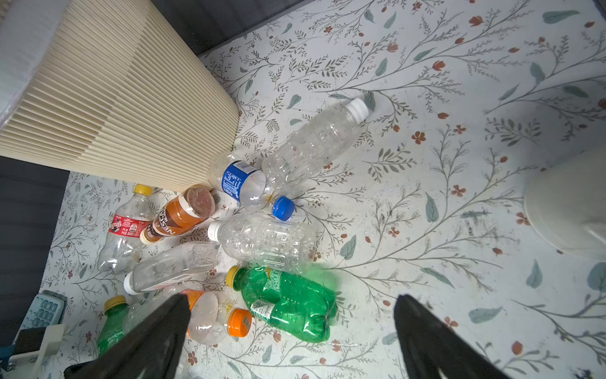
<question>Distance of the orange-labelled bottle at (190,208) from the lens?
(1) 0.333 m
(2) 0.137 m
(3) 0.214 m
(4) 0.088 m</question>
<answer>1</answer>
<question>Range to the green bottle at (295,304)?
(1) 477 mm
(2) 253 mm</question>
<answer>2</answer>
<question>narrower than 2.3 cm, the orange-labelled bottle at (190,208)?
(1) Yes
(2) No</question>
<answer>2</answer>
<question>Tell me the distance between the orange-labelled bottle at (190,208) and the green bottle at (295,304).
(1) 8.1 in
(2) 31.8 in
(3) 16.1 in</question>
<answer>1</answer>
